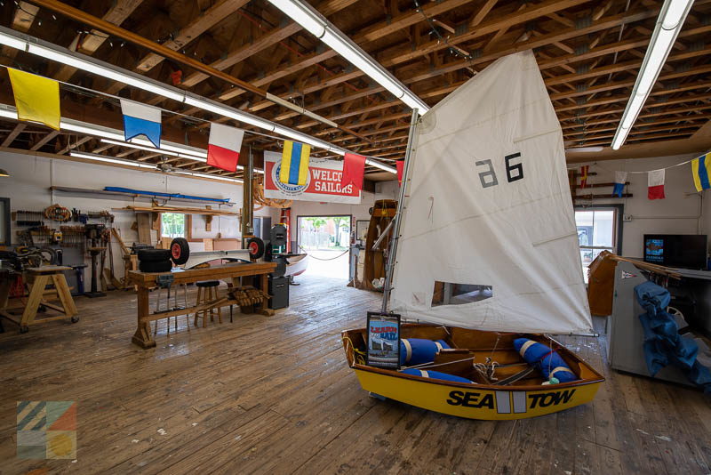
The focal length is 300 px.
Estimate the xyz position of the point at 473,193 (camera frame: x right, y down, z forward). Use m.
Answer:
(0.87, -0.33, 2.22)

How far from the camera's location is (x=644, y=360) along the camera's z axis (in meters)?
3.25

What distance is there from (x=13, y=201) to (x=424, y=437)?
9.58 metres

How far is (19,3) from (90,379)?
3.54m

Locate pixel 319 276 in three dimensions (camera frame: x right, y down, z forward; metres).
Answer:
(-1.24, 1.34, 10.39)

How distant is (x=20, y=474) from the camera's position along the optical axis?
1888 millimetres

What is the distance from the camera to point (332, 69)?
156 inches

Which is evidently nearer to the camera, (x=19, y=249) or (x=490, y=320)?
(x=490, y=320)

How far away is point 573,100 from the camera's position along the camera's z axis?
4.46 meters

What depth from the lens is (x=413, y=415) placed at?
8.38 feet

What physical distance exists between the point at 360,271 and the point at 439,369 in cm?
610

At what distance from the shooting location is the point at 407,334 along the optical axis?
3.34 metres

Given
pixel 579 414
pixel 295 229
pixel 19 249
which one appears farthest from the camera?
pixel 295 229

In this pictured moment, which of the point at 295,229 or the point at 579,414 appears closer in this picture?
the point at 579,414

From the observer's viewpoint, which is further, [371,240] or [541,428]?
[371,240]

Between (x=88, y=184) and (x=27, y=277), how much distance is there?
12.8 feet

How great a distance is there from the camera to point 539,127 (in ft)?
6.79

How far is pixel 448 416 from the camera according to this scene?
2.55 meters

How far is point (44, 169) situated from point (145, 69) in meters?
6.11

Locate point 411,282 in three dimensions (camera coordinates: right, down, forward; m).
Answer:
(0.45, 0.36, 2.41)

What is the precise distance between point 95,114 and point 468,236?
6011mm

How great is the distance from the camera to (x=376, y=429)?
93.3 inches

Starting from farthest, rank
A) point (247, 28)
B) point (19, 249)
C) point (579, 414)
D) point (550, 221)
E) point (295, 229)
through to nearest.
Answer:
point (295, 229) → point (19, 249) → point (247, 28) → point (579, 414) → point (550, 221)
